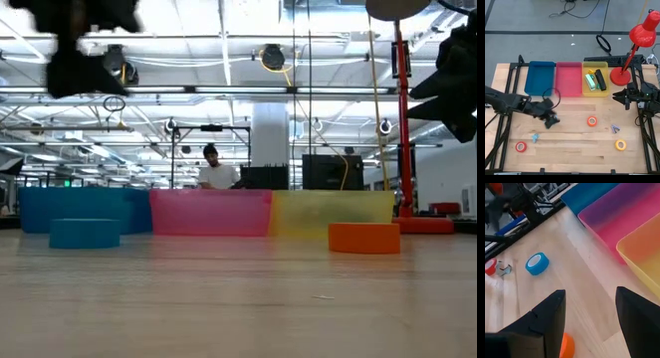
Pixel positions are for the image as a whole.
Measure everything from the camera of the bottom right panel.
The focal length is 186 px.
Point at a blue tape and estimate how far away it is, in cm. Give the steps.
Location: (536, 264)
Opposite edges: (527, 271), (546, 257)
Apparent span = sqrt((546 - 527)^2 + (271 - 257)^2) = 24 px
True span: about 6.2 cm
Distance = focal length * true span / apparent span = 186 * 6.2 / 24 = 48.1 cm
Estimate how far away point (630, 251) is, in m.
0.321
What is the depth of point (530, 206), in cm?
69.7
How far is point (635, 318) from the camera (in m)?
0.079
